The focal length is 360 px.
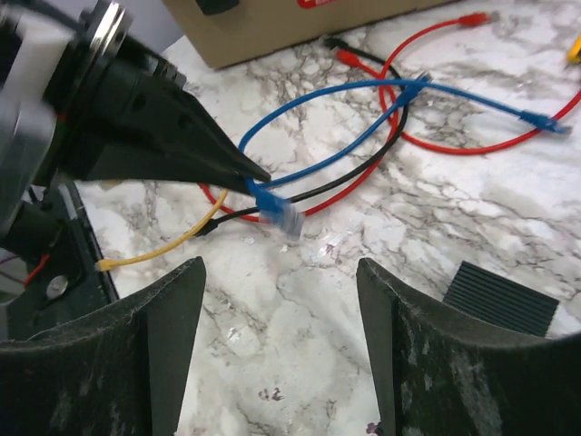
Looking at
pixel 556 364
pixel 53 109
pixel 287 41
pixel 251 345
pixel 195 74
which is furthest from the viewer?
pixel 195 74

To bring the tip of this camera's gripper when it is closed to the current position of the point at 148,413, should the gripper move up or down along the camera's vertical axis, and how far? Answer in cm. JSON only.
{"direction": "down", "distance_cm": 3.1}

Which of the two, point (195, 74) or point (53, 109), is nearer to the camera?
point (53, 109)

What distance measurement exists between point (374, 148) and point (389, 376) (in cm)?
31.2

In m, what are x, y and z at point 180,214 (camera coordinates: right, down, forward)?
(-0.136, -0.007, 0.426)

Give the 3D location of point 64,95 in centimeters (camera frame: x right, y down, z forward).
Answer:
(-9.0, -4.9, 13.9)

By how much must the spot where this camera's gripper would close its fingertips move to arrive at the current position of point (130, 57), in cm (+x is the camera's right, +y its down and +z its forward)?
(-7.5, -10.0, 2.5)

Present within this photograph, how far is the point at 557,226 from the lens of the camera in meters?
0.28

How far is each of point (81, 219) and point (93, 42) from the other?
0.41m

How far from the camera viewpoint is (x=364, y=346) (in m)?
0.29

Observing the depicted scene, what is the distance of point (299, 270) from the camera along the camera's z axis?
0.34m

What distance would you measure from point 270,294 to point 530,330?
207 mm

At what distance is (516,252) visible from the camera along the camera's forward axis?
286 millimetres

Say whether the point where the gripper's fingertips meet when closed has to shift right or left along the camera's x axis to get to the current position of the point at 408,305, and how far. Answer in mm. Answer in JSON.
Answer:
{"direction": "right", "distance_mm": 35}

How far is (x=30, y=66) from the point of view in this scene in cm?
12.8

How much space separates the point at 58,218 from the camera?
1.575ft

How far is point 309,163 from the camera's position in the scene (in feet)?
1.31

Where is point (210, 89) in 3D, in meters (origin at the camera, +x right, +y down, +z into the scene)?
(-0.125, -0.196, 0.531)

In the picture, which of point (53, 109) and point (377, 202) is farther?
point (377, 202)

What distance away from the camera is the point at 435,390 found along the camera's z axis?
6.6 centimetres

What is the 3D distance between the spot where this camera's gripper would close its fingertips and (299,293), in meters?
0.19

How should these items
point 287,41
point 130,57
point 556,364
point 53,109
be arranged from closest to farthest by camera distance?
point 556,364, point 53,109, point 130,57, point 287,41

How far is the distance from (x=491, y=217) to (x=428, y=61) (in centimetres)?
21.6

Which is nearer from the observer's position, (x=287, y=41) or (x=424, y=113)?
(x=424, y=113)

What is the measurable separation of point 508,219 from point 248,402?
269 mm

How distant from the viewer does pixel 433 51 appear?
0.42m

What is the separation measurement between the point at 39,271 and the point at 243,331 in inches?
12.10
